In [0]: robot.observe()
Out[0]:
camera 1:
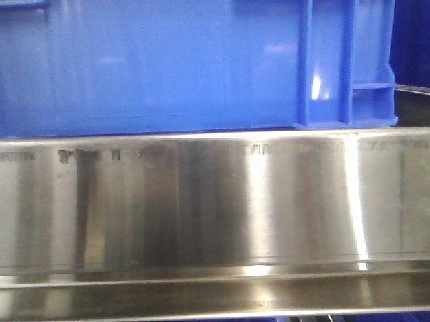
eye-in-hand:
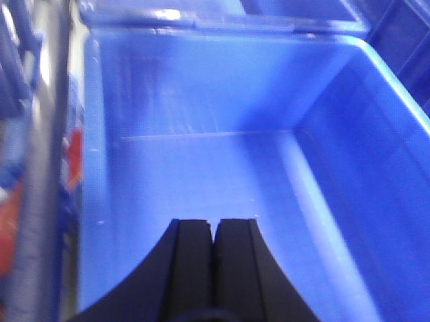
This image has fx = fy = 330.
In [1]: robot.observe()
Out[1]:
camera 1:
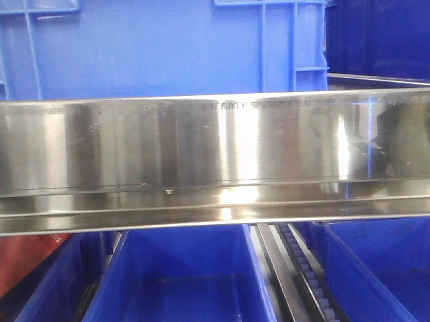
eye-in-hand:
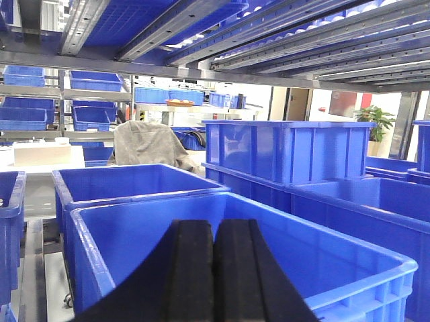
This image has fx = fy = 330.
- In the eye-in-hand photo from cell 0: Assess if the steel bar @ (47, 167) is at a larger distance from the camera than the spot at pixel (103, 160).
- yes
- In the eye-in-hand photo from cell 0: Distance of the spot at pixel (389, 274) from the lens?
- 0.387 meters
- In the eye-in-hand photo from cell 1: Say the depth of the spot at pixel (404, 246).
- 0.545 meters
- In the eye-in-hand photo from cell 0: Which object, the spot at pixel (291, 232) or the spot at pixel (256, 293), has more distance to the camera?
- the spot at pixel (291, 232)
